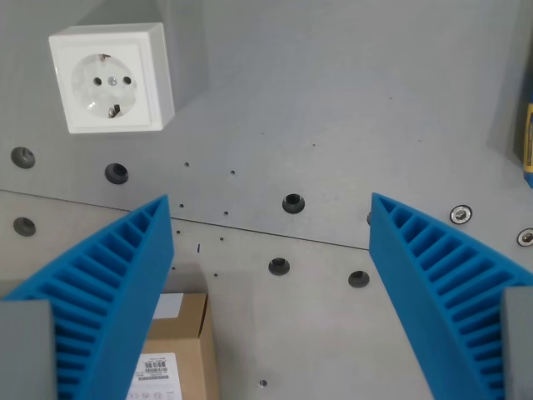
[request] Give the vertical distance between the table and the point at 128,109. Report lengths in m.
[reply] 0.045
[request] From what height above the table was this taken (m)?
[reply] 0.364
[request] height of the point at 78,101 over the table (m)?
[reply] 0.048
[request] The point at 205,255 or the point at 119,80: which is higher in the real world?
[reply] point at 119,80
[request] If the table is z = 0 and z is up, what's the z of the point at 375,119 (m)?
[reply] 0.000
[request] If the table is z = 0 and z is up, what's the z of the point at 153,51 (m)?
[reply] 0.040
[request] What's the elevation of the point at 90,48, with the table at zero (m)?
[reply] 0.048
